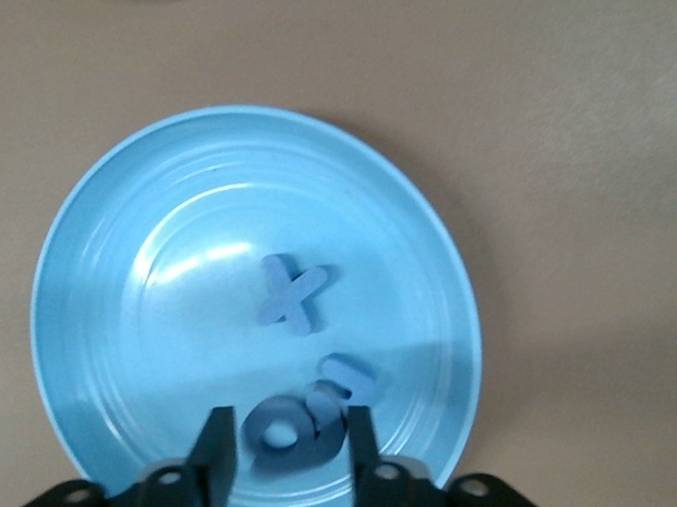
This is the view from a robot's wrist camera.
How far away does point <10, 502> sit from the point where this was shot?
The camera is 275 mm from point <10, 502>.
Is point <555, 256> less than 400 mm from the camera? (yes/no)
Yes
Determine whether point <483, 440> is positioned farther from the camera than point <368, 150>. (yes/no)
Yes
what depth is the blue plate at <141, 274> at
I'd say 235 mm.
